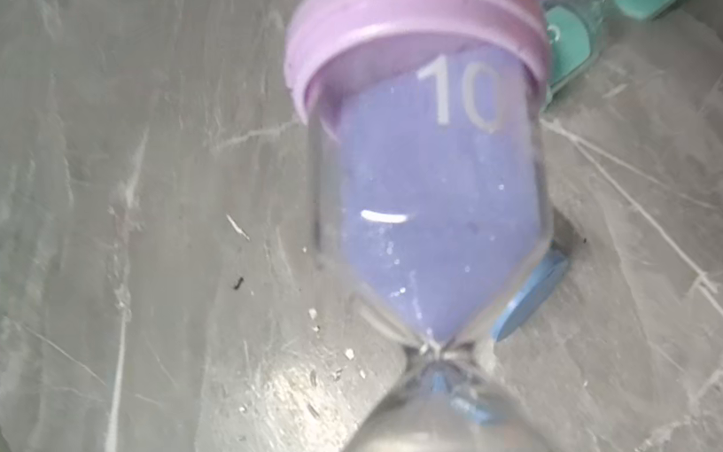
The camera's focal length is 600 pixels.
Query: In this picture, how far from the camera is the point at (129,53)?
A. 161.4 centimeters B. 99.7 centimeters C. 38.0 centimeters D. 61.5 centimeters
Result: C
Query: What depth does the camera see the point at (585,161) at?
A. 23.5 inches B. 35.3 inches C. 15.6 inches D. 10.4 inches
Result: D
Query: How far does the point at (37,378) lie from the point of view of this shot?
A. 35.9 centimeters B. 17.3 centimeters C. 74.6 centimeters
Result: A
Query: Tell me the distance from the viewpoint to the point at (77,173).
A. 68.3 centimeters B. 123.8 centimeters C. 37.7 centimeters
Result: C
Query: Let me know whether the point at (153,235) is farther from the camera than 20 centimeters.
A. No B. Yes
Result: B
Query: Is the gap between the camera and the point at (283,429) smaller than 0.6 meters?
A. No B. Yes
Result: B
